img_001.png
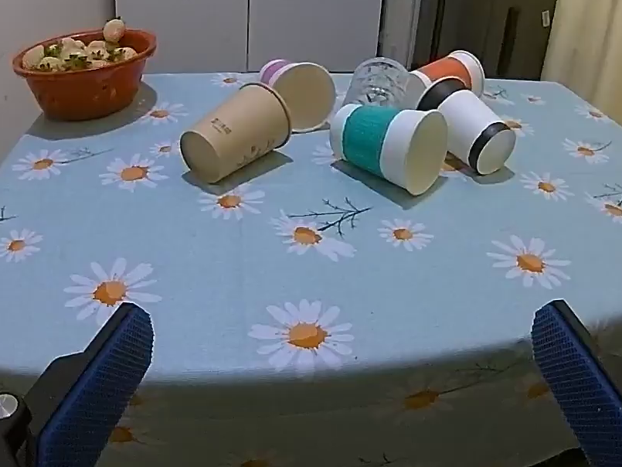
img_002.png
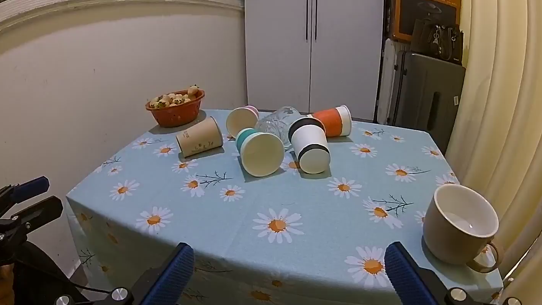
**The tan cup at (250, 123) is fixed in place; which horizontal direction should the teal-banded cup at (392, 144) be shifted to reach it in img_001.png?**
left

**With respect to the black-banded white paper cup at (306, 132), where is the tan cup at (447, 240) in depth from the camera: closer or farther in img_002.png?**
closer

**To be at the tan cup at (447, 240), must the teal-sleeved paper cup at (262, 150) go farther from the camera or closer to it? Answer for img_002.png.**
closer

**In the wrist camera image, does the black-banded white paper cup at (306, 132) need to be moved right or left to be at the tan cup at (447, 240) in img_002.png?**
right

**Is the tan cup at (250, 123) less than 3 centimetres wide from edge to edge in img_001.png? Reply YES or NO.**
NO

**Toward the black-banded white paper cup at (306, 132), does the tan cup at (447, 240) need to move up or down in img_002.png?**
up

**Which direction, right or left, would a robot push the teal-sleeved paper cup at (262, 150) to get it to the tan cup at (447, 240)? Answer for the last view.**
right

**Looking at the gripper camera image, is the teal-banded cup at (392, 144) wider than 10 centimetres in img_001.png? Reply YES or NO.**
NO

